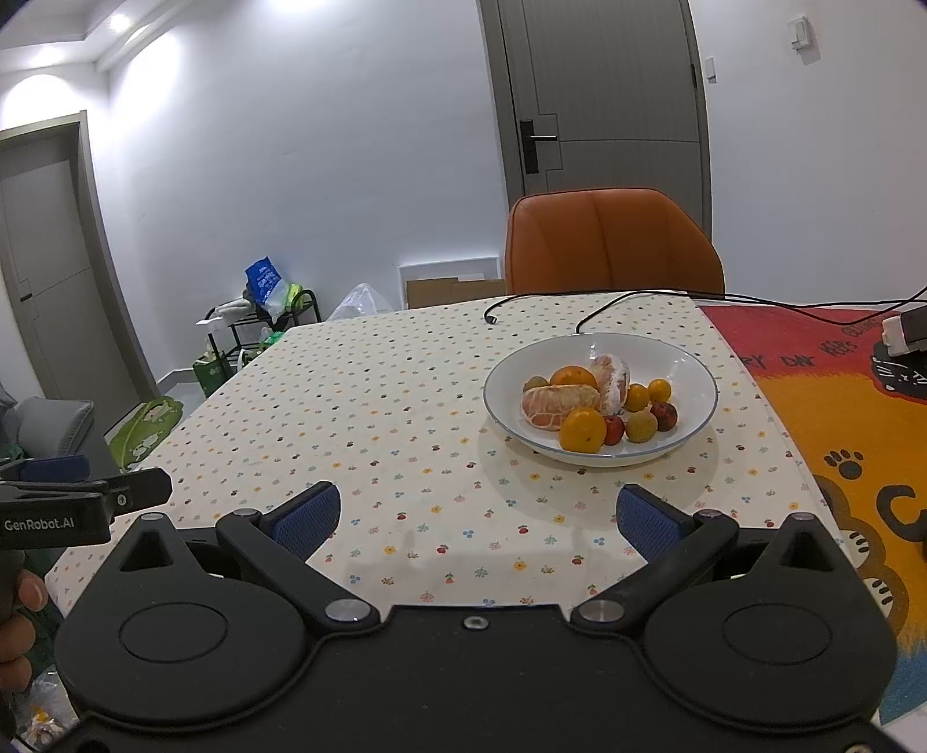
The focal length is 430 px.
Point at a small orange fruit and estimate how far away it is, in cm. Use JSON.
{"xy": [584, 430], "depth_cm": 31.4}
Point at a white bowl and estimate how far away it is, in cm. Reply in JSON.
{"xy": [648, 359], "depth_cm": 41.6}
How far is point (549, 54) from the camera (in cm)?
136.5
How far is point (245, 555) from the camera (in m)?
0.067
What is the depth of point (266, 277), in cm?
186.1
